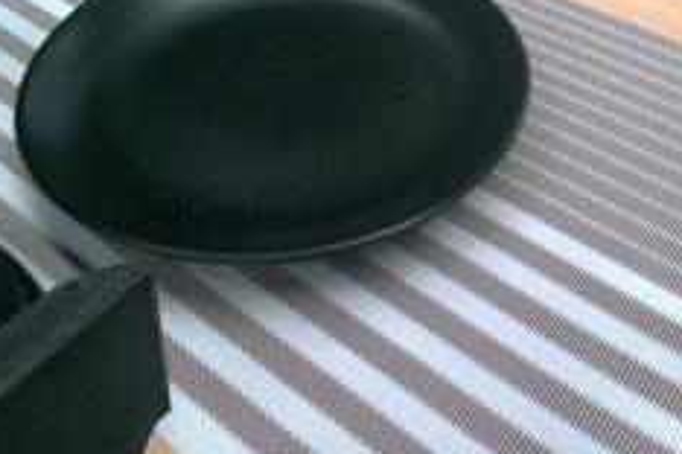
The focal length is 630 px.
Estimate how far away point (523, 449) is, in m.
0.20
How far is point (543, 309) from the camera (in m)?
0.23
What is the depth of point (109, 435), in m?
0.07
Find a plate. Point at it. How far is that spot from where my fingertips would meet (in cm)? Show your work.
Where the fingertips would meet: pixel (465, 291), depth ~ 11.2 cm
Plate: pixel (272, 97), depth ~ 28.6 cm
Forward = object depth - fingertip depth = 28.6 - 11.2 = 17.4 cm
Right of the fingertips ~ -7.3 cm
Down from the fingertips ~ -7.5 cm
Distance = sqrt(forward**2 + right**2 + down**2) = sqrt(17.4**2 + (-7.3)**2 + (-7.5)**2) = 20.3 cm
